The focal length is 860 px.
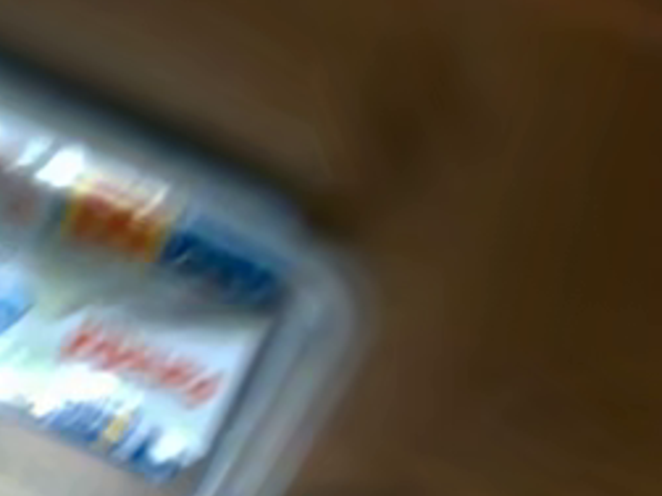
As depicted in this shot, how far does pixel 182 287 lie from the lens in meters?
0.265

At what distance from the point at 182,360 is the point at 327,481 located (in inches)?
4.60

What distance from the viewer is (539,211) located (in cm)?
32.2

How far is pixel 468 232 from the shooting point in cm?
32.2

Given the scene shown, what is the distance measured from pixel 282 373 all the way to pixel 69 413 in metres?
0.092

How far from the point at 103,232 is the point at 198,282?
0.125ft

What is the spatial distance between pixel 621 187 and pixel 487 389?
0.085 meters

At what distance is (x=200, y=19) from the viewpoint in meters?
0.293

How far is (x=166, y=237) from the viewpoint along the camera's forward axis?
0.906ft

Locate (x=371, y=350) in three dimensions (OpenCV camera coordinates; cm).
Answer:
(1.4, 3.9, 33.2)

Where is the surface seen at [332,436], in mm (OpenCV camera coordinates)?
(-1, 75, 341)

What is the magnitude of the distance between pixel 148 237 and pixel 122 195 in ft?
0.056

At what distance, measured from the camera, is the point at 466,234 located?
322 mm

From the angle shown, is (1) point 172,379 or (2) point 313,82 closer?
(1) point 172,379

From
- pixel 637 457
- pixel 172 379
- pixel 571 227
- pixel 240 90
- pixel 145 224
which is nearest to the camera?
pixel 172 379

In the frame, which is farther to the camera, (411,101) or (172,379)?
(411,101)

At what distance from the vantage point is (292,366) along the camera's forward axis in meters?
0.331

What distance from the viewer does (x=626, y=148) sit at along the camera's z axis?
31.8cm

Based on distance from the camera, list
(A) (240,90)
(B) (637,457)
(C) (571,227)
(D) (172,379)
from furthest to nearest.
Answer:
(B) (637,457), (C) (571,227), (A) (240,90), (D) (172,379)

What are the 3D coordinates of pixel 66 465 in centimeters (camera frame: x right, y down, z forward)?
(-10.9, 9.1, 33.7)

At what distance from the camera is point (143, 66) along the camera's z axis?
0.967ft

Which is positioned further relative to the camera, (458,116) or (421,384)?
(421,384)

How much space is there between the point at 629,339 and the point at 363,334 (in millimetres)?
94
